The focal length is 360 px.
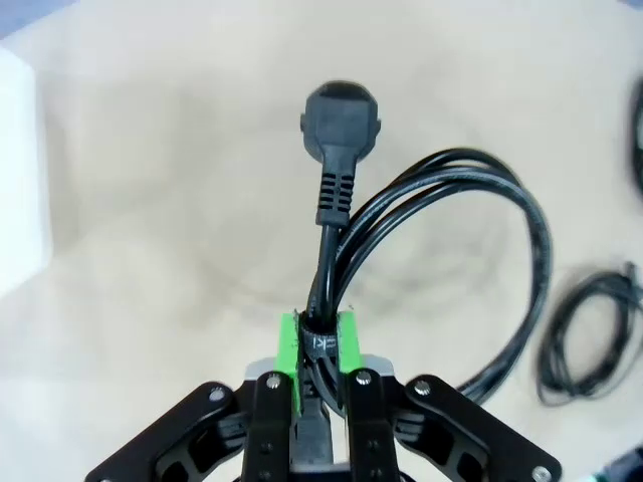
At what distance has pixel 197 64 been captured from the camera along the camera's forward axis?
22.3cm

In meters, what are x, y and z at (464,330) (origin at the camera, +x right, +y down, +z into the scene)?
(0.117, 0.069, 0.275)

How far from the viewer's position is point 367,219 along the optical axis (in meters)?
0.144

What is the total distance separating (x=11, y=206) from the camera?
0.733 feet

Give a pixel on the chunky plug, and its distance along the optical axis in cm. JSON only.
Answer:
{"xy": [341, 114], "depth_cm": 13.5}

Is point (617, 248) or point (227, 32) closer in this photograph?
point (227, 32)

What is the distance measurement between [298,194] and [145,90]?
0.137 m

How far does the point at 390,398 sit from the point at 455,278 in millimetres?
182

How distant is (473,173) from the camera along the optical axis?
15.0cm

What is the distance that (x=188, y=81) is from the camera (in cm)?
22.5

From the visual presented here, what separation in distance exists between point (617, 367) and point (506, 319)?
0.663ft

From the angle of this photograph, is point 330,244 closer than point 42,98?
Yes

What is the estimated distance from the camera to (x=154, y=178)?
0.778 feet

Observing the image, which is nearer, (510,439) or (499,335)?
(510,439)

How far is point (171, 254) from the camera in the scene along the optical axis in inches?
9.79

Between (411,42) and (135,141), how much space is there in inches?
8.31

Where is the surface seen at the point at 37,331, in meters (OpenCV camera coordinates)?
(-0.257, 0.078, 0.253)

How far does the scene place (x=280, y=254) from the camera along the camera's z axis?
25.4 cm
